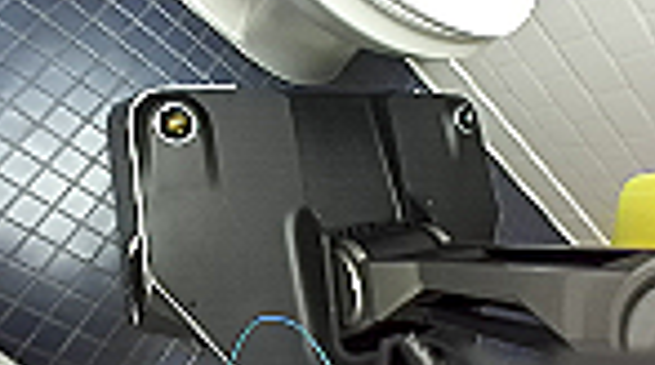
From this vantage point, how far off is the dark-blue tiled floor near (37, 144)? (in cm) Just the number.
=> 62
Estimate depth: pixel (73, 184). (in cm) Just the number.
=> 63
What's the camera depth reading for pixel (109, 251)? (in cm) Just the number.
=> 65
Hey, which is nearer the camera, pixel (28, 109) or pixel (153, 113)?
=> pixel (153, 113)
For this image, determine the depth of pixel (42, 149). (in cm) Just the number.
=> 62
